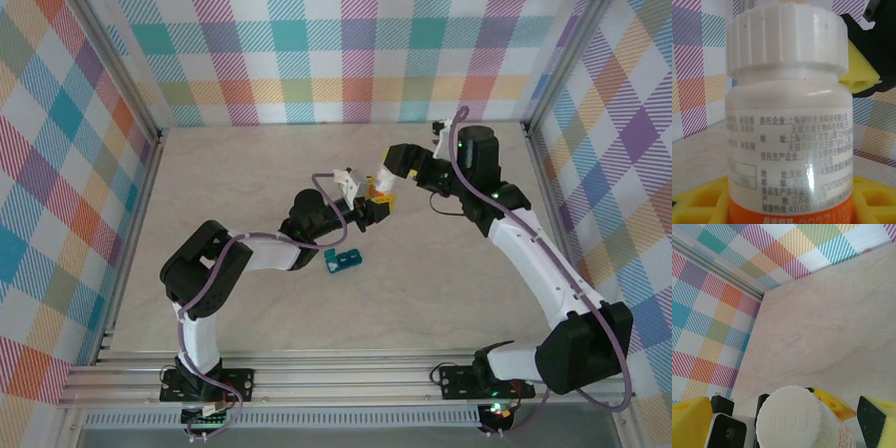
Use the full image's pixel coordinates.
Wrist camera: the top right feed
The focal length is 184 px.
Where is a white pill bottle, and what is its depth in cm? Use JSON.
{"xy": [788, 140], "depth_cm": 5.0}
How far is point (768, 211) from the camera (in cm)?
5.1
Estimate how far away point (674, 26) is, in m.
0.443
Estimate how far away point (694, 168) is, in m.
0.411
